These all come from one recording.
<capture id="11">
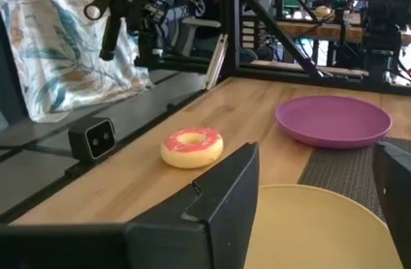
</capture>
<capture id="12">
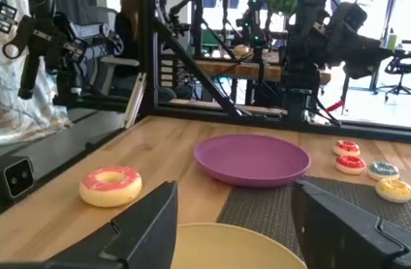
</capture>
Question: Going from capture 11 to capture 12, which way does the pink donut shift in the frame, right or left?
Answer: left

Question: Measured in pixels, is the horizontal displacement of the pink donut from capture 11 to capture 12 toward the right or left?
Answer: left

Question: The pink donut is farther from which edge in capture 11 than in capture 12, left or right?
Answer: left

